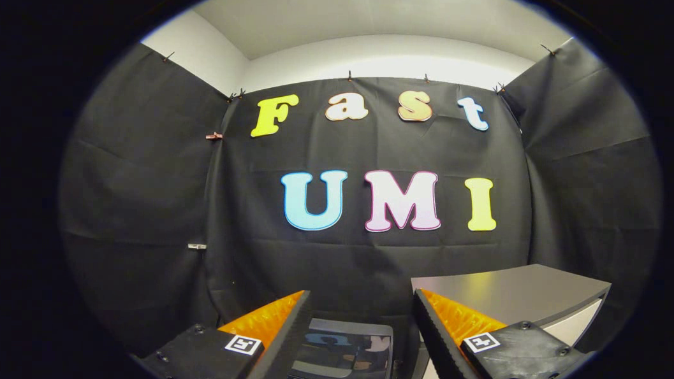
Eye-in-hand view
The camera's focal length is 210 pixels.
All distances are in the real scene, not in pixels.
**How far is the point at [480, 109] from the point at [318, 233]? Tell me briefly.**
Looks like 1223 millimetres.

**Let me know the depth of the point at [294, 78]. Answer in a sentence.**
The point at [294, 78] sits about 1216 millimetres away.

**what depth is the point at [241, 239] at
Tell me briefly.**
About 939 millimetres.

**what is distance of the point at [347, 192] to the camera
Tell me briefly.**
Depth: 957 millimetres.

